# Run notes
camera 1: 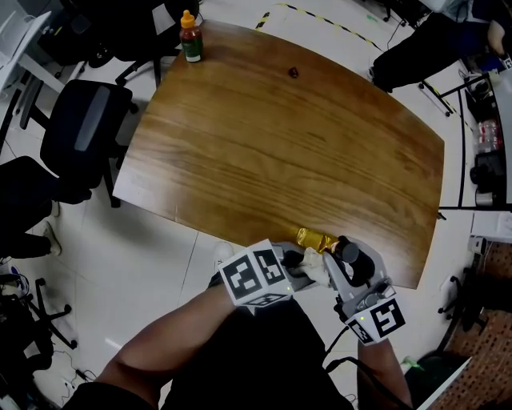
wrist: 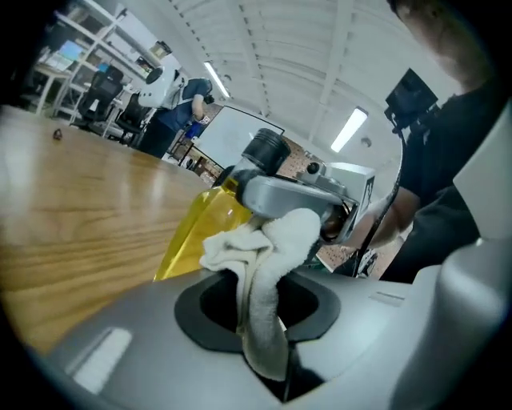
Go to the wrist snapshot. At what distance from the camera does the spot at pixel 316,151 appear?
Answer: 2.86 meters.
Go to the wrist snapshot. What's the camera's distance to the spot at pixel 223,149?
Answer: 1.61 meters.
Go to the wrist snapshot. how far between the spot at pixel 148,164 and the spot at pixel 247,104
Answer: 4.18 meters.
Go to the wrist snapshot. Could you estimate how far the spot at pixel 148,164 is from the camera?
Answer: 0.34 meters.
